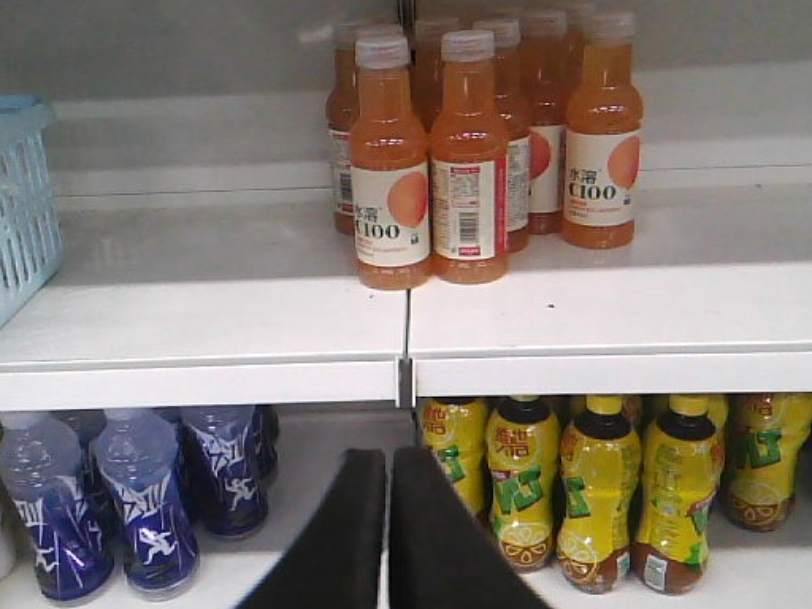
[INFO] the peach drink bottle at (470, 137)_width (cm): 5.8
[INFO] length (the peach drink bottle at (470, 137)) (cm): 19.7
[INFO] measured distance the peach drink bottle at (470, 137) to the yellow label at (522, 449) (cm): 27.8
